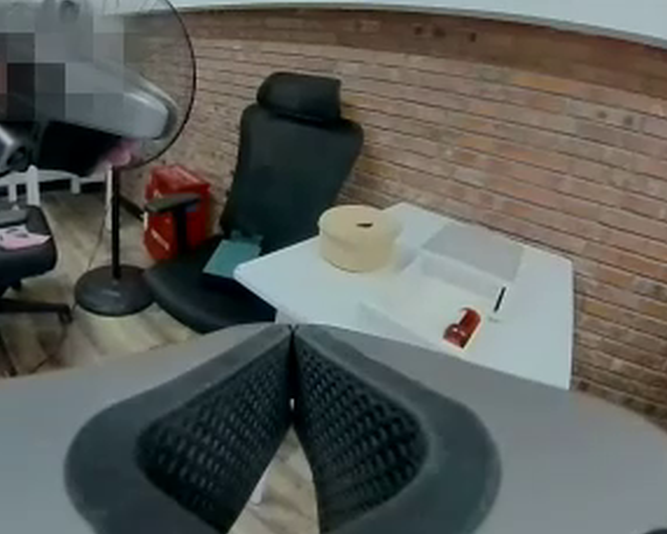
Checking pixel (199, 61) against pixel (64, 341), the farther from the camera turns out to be pixel (199, 61).
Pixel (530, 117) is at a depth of 101 centimeters.
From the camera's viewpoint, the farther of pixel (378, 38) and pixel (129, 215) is pixel (129, 215).
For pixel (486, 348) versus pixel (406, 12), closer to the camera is pixel (486, 348).
